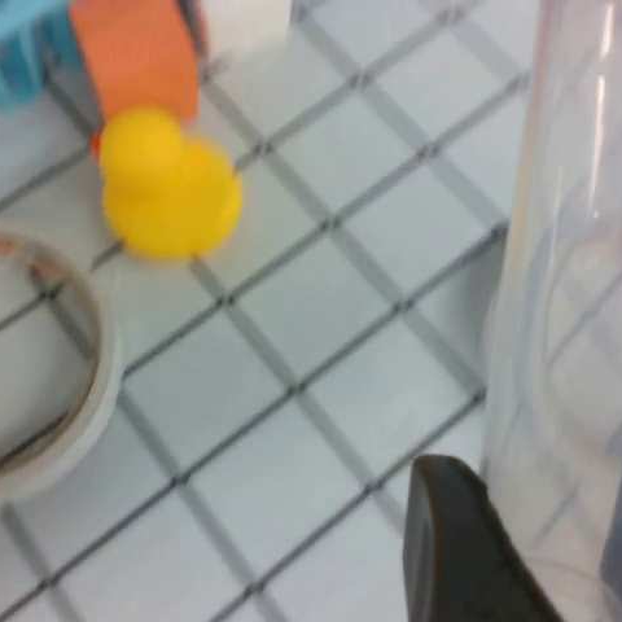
The yellow duck @ 171,187 measures 44 mm across.
The yellow duck @ 171,187 is at a depth of 257 mm.
Measured from the camera, the orange block @ 136,46 is 266 mm away.
